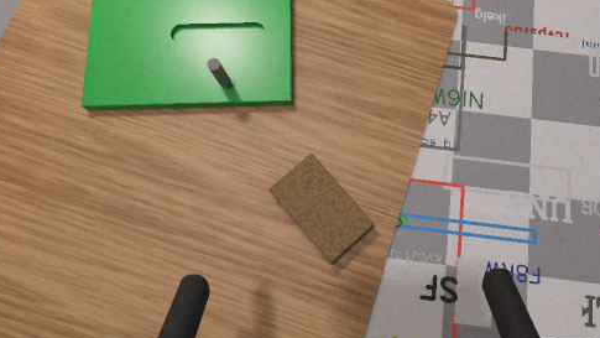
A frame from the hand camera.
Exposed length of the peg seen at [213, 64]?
approx. 2.6 centimetres

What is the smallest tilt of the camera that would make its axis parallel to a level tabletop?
approx. 79 deg

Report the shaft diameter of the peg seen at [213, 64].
approx. 0.7 centimetres

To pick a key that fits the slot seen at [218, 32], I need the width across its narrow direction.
approx. 1.2 centimetres

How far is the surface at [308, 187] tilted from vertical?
approx. 90 deg

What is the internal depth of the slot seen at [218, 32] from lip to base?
approx. 0.4 centimetres

